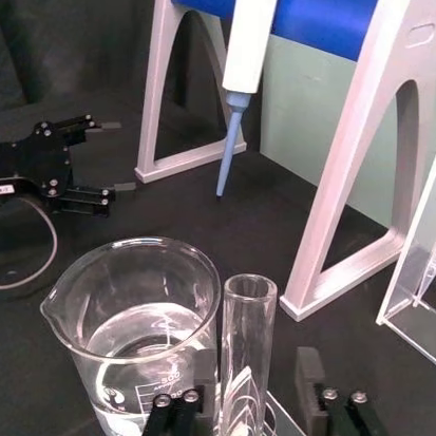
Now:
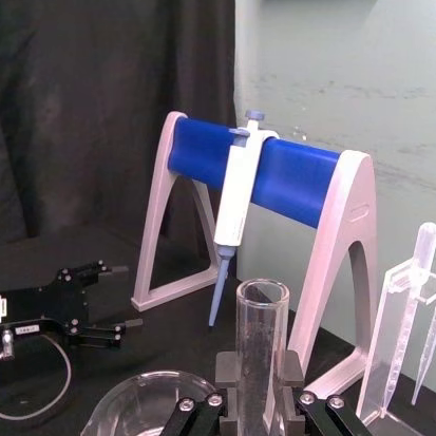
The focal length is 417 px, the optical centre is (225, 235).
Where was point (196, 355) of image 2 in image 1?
[204, 231]
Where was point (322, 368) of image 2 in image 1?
[348, 250]
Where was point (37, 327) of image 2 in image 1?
[11, 188]
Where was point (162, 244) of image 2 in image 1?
[174, 112]
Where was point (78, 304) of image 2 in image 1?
[58, 163]
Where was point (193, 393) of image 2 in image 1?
[182, 265]
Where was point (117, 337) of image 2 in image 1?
[104, 202]
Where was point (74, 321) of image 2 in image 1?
[53, 182]
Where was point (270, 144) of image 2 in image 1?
out of view
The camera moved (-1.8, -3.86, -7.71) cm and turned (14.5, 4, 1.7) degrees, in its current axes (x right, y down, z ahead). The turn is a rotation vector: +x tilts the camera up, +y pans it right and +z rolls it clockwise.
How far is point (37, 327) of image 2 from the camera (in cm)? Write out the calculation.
Same point in image 1: (11, 188)
Lens distortion: small
Corrected for the turn = (11, 188) rotated by (-14.5, -4, -1.7) degrees = (-28, 302)
Parallax in x = -28 - 37 = -65 px
Pixels from centre = -28 - 225 = -253 px
Depth = (focal length · move right - pixels from centre · move ahead) / parallax = (417 · (-1.8) - (-253) · (-7.71)) / (-65) = (-750.6 - 1950.63) / (-65) = -2701.23 / (-65) = 41.6 cm
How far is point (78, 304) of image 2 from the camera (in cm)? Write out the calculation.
Same point in image 1: (58, 163)
Lens distortion: small
Corrected for the turn = (58, 163) rotated by (-14.5, -4, -1.7) degrees = (24, 274)
Parallax in x = 24 - 78 = -54 px
Pixels from centre = 24 - 225 = -201 px
Depth = (focal length · move right - pixels from centre · move ahead) / parallax = (417 · (-1.8) - (-201) · (-7.71)) / (-54) = (-750.6 - 1549.71) / (-54) = -2300.31 / (-54) = 42.6 cm
